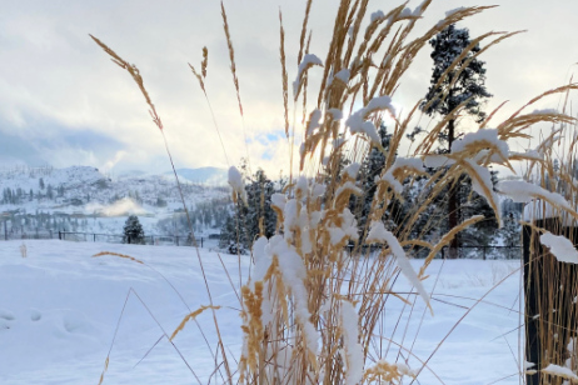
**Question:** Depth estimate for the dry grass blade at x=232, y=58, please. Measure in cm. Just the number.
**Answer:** 131.2

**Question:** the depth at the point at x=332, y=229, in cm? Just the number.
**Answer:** 104.1

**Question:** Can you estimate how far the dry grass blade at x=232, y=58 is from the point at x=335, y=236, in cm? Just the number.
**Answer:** 51.9

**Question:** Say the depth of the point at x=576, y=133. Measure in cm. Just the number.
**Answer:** 189.7

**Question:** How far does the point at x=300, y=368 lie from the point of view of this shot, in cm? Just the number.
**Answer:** 113.9

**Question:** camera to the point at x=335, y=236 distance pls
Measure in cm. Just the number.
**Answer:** 103.2

